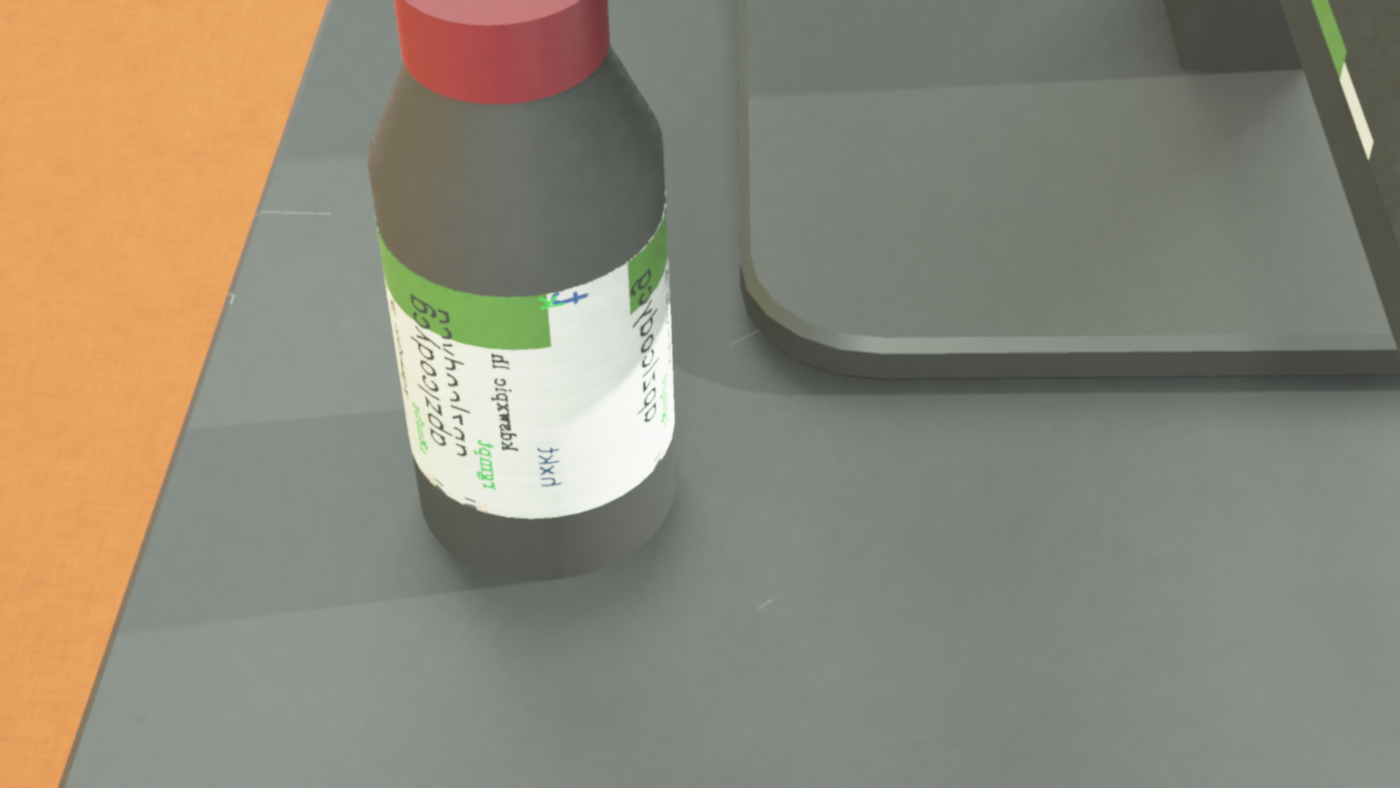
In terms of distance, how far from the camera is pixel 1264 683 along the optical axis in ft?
1.11

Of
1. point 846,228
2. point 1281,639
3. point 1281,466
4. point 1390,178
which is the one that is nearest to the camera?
point 1390,178

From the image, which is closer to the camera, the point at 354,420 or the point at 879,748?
the point at 879,748

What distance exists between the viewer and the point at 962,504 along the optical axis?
0.37m

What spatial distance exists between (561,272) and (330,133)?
5.92 inches

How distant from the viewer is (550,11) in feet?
0.96

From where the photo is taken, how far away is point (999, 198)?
0.41 metres

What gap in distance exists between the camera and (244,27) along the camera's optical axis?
5.852 ft

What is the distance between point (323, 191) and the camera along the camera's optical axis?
0.43 meters

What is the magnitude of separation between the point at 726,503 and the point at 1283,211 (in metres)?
0.12

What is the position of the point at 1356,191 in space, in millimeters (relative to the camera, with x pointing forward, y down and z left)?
(284, -27, -86)

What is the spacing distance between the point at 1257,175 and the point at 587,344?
0.16 m

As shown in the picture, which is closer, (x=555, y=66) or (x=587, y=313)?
(x=555, y=66)

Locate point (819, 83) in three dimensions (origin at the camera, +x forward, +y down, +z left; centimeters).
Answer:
(44.0, -6.3, -2.4)

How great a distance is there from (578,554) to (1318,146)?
17.3 centimetres

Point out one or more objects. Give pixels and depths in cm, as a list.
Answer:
- bottle (527, 284): 31.3 cm

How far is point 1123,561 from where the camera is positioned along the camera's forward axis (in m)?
0.36

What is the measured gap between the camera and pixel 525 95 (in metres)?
0.30
